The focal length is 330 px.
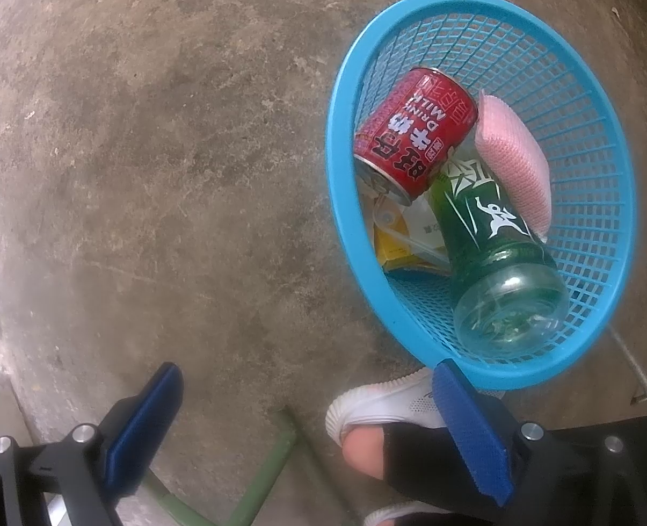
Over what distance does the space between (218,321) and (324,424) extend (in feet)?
0.599

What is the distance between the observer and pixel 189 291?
0.343 m

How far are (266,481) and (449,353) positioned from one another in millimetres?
247

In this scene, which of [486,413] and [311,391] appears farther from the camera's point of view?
[311,391]

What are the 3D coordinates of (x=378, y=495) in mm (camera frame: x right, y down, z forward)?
(88, 346, 402)

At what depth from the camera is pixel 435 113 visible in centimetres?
19.2

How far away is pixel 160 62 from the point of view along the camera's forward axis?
0.311 meters

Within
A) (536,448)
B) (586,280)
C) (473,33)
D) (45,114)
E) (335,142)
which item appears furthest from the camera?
(45,114)

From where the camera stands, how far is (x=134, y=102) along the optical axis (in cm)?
31.2

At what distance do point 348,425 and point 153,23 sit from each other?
0.556m

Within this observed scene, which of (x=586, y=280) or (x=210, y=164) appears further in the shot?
(x=210, y=164)

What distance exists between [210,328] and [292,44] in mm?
347

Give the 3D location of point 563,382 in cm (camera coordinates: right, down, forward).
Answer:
(42.6, 20.3, 44.1)

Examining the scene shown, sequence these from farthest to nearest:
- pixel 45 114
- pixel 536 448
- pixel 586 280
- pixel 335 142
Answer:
1. pixel 45 114
2. pixel 586 280
3. pixel 335 142
4. pixel 536 448

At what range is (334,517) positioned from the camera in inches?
15.46

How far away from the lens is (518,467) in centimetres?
5.9

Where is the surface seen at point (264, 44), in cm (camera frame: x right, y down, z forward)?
(-6.6, -26.1, 32.8)

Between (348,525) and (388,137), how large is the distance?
51.9cm

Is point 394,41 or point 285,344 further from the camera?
point 285,344

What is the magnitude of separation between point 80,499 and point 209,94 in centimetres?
38.2

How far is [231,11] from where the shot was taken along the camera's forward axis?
1.039 ft

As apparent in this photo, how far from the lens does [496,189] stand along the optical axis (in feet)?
0.659

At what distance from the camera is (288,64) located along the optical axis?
0.335 metres
